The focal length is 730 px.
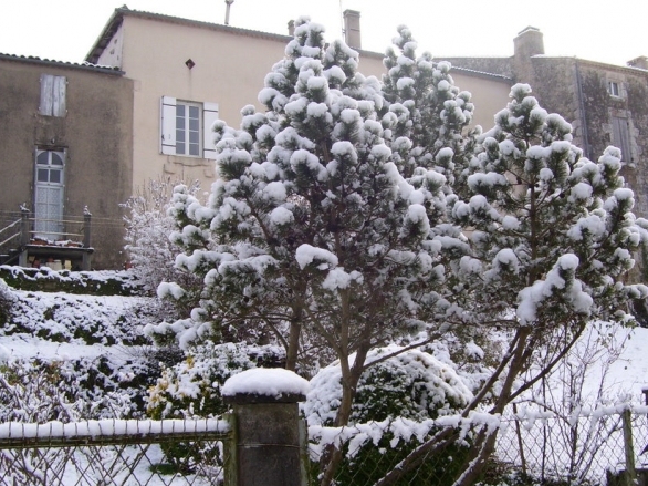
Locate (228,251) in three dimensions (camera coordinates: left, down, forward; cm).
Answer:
(77, 7, 588)

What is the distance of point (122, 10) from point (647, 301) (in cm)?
1587

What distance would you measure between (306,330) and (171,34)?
13.2 meters

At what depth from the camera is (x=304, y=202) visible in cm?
543

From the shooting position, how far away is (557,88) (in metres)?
22.3

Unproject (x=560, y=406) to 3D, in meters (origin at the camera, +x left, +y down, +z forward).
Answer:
(-2.92, 2.02, 9.01)

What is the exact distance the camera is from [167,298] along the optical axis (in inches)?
220

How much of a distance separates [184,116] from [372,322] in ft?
45.0

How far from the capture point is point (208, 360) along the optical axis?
840 centimetres

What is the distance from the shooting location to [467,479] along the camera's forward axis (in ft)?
14.3

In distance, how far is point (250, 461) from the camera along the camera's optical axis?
8.07ft

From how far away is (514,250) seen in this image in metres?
5.11

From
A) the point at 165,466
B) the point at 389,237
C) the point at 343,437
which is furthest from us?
the point at 165,466

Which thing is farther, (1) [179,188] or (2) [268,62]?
(2) [268,62]

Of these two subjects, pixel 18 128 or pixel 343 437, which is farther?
pixel 18 128

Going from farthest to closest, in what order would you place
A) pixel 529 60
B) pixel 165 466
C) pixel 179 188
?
pixel 529 60 → pixel 165 466 → pixel 179 188

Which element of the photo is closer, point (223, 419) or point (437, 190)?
point (223, 419)

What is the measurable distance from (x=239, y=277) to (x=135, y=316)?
27.6ft

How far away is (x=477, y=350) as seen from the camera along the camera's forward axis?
9557 mm

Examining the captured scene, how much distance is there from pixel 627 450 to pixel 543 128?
2.34 meters

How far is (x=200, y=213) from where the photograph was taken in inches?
208

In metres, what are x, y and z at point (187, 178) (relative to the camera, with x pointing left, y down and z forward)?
(3.23, -1.52, 17.36)

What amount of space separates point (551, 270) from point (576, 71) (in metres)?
19.3
